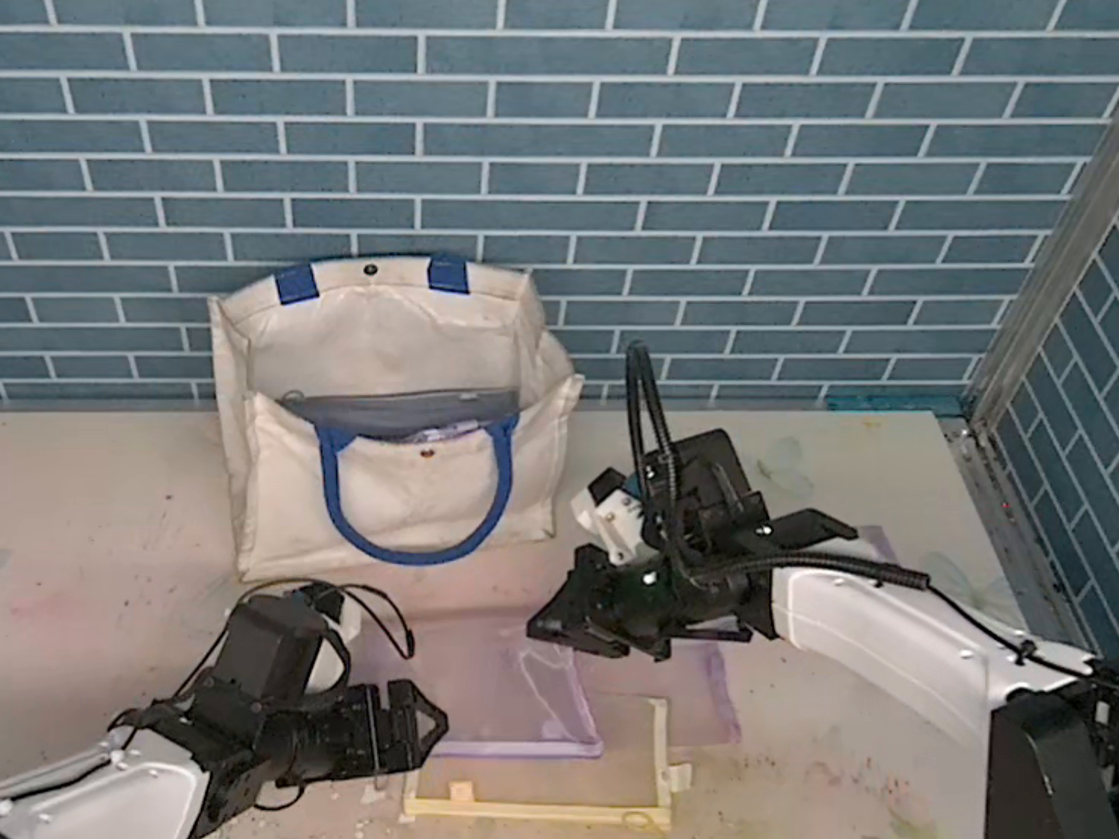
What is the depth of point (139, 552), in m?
1.114
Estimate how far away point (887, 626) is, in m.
0.598
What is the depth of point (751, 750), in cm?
97.8
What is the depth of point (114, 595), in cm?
108.4
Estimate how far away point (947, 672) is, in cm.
55.7
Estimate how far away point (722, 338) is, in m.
1.208
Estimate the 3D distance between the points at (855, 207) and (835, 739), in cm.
50.6
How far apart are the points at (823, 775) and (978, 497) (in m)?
0.418
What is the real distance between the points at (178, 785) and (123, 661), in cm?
42.7
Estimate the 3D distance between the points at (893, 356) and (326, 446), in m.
0.693
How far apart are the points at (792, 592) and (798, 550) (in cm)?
3.4
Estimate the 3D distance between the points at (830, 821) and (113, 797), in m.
0.632
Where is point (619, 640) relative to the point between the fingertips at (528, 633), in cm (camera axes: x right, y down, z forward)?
5.9, -0.3, -8.1
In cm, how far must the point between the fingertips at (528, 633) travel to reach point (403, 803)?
17.9
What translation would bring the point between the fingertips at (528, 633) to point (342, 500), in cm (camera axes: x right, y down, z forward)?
-15.4, -10.8, 5.1
